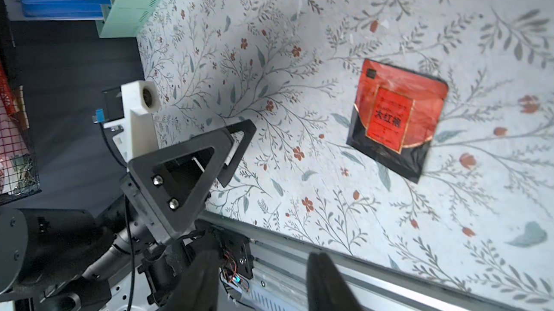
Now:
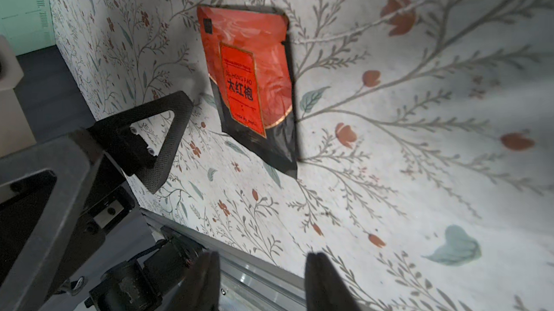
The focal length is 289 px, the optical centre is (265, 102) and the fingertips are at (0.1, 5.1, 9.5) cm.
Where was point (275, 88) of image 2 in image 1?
[423, 123]
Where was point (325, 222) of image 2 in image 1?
[424, 218]
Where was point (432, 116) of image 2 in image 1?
[535, 158]
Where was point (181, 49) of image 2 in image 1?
[328, 80]
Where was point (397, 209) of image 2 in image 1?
[493, 210]
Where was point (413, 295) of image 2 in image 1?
[488, 271]
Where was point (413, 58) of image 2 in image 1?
[532, 126]
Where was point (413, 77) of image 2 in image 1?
[529, 136]
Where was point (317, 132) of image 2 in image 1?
[443, 156]
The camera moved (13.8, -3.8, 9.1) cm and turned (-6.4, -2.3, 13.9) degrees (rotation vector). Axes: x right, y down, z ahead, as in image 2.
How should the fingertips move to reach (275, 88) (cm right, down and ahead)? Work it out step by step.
In image 1: (423, 123)
Lens distortion: small
Corrected for the turn = (423, 123) rotated by (6.4, 2.3, -13.9) degrees = (436, 50)
Shift in x = 436 - 275 = 161 px
Pixels from centre = 436 - 265 = 171 px
Depth = (focal length × move right - pixels from centre × move ahead) / shift = (289 × 13.8 - 171 × 9.1) / 161 = (3988.2 - 1556.1) / 161 = 2432.1 / 161 = 15.1 cm
Right of the camera = (x - centre x) × depth / focal length = (275 - 265) × 15.1 / 289 = 0.5 cm
Down from the camera = (y - centre y) × depth / focal length = (88 - 102) × 15.1 / 289 = -0.7 cm
From the fingertips = (right, down, depth) - fingertips = (0.5, -0.7, 15.1) - (0.1, 5.1, 9.5) = (0.4, -5.8, 5.6) cm
Would closing now pinch that exact spot? no
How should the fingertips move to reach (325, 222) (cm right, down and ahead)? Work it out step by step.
In image 1: (424, 218)
Lens distortion: small
Corrected for the turn = (424, 218) rotated by (6.4, 2.3, -13.9) degrees = (454, 143)
Shift in x = 454 - 325 = 129 px
Pixels from centre = 454 - 265 = 189 px
Depth = (focal length × move right - pixels from centre × move ahead) / shift = (289 × 13.8 - 189 × 9.1) / 129 = (3988.2 - 1719.9) / 129 = 2268.3 / 129 = 17.6 cm
Right of the camera ≈ 3.7 cm
Down from the camera ≈ 6.8 cm
From the fingertips = (right, down, depth) - fingertips = (3.7, 6.8, 17.6) - (0.1, 5.1, 9.5) = (3.6, 1.7, 8.1) cm
Would closing now pinch that exact spot? no
